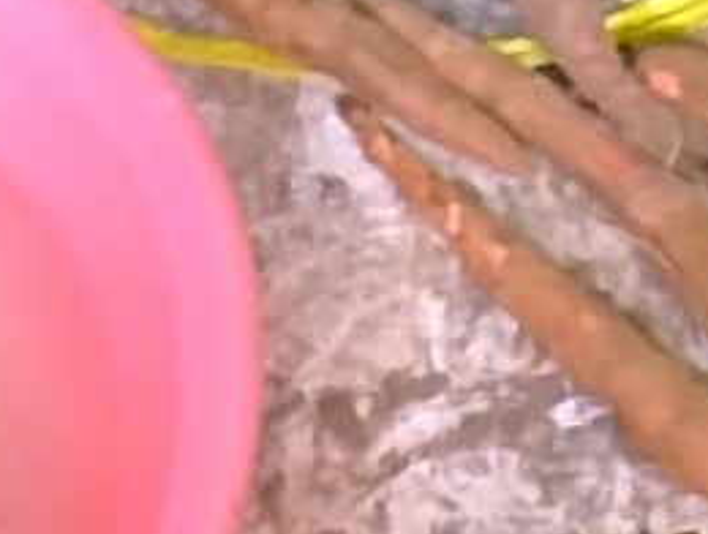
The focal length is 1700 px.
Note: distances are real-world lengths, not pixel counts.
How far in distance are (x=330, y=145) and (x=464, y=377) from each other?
0.375 feet

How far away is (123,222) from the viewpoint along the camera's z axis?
0.563 m

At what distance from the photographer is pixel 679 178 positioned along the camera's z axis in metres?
0.628

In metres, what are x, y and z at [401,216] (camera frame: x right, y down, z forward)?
(0.018, -0.019, 0.654)

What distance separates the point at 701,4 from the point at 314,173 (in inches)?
7.12

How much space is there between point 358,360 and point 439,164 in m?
0.086

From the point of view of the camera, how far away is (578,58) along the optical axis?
25.96 inches

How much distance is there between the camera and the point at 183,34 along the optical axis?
2.323ft

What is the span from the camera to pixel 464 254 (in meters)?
0.630

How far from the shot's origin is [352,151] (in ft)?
2.204

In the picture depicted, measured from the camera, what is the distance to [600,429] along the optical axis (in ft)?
2.000

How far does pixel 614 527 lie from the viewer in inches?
23.13

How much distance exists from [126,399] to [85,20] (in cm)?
12.6

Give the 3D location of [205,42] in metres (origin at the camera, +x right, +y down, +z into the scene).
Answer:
(-0.060, -0.092, 0.706)

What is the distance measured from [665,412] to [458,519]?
82mm

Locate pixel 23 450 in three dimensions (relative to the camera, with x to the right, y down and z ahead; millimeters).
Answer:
(-112, 63, 594)

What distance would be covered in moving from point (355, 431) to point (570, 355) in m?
0.082

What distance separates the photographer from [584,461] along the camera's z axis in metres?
0.604
